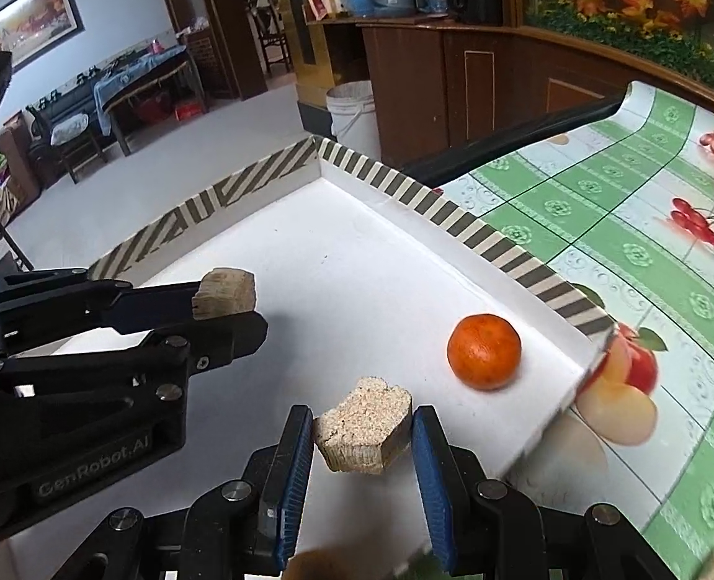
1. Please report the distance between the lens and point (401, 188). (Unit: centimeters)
Roughly 21.4 centimeters.
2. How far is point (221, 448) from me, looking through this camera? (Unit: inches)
About 6.0 inches.
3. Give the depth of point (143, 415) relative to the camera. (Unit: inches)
About 3.1 inches.
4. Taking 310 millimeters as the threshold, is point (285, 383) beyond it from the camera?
no
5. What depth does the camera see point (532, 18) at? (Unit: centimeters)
Roughly 92.3 centimeters from the viewpoint.
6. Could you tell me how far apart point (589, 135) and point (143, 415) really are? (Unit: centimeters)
About 43.2 centimeters.
